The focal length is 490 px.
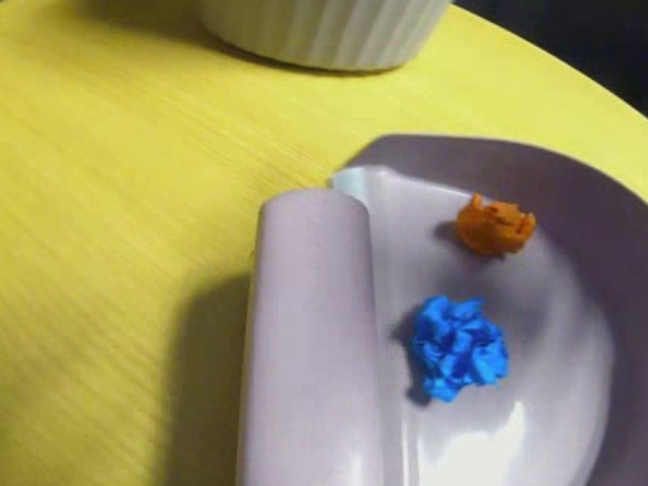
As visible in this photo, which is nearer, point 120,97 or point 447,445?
point 447,445

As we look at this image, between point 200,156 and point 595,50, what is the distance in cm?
92.2

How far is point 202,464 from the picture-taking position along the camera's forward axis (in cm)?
16.7

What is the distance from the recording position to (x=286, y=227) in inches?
5.63

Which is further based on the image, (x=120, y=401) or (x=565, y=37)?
(x=565, y=37)

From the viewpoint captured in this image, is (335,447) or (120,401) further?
(120,401)

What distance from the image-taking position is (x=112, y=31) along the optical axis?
1.086ft

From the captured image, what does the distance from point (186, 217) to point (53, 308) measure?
84mm

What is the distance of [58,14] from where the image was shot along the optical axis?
0.34 metres

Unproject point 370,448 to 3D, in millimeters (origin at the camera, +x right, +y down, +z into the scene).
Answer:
(11, 54, 103)

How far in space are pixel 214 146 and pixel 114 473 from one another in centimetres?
20.4

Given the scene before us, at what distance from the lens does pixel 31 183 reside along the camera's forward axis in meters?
0.23

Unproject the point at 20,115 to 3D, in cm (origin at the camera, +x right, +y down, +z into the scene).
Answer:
(-19.1, -10.4, 26.1)

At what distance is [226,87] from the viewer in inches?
12.10

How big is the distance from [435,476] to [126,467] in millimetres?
122

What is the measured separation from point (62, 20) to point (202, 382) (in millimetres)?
371

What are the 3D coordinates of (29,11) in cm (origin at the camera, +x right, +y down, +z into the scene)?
(-25.9, -26.2, 34.1)

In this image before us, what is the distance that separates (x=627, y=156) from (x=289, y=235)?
0.38m

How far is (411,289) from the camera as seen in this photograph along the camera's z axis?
0.668 feet

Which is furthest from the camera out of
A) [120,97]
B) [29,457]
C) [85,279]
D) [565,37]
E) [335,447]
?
[565,37]

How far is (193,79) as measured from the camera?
0.31 meters

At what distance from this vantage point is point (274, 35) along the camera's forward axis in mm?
304

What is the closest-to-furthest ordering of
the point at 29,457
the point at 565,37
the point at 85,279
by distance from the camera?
the point at 29,457 → the point at 85,279 → the point at 565,37
